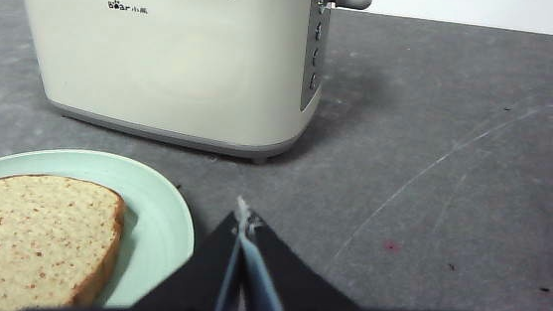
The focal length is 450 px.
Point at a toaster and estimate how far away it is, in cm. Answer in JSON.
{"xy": [179, 18], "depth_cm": 30.9}
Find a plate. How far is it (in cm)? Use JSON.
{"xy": [159, 243], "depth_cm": 28.6}
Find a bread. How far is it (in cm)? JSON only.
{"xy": [33, 240], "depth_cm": 26.2}
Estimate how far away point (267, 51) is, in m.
0.31
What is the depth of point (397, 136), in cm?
41.3
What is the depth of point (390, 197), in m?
0.34
